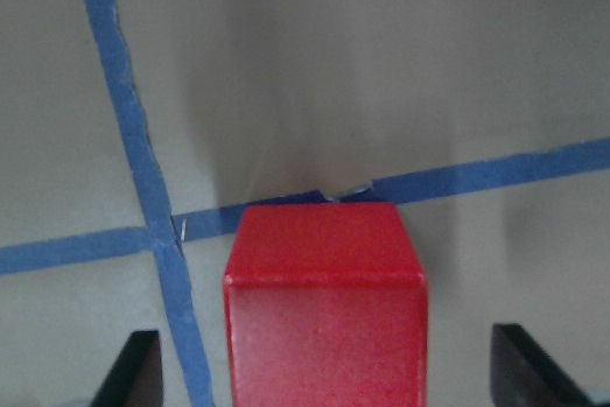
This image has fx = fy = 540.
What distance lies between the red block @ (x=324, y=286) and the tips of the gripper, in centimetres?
Close to 3.8 cm.
